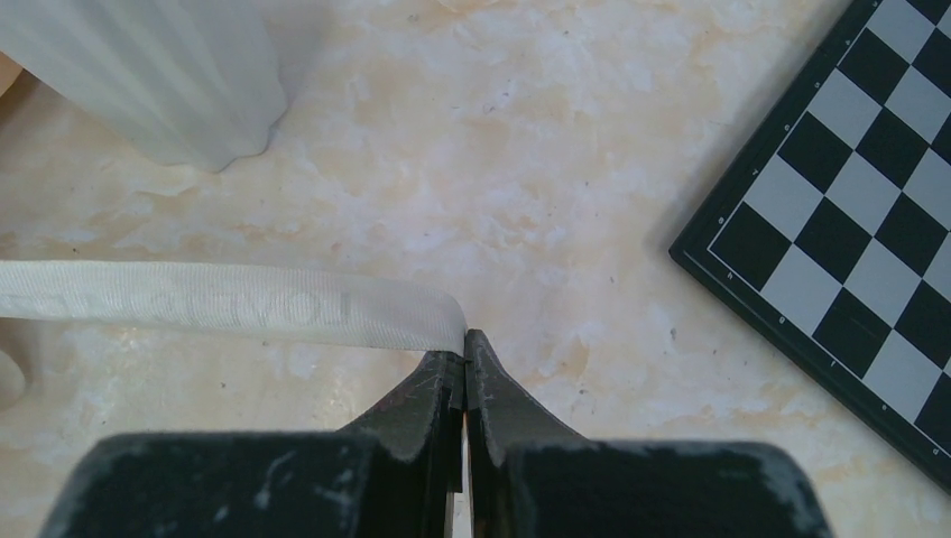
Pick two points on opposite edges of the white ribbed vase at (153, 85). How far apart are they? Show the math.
Physical size ~ 8.6 cm
Opposite edges: (49, 85), (279, 85)
Size in pixels = 279 - 49 = 230 px
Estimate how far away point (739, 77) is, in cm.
29.2
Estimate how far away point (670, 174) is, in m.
0.275
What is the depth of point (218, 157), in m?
0.225
